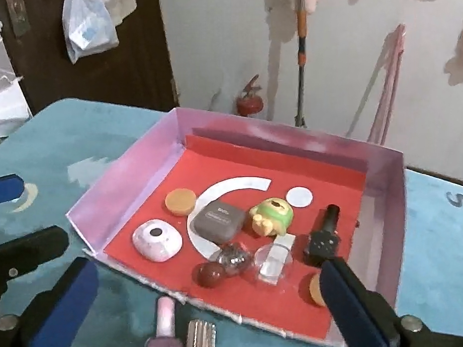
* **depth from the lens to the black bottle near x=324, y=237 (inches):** 11.4
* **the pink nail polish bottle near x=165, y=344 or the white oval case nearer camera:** pink nail polish bottle
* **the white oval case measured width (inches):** 1.9
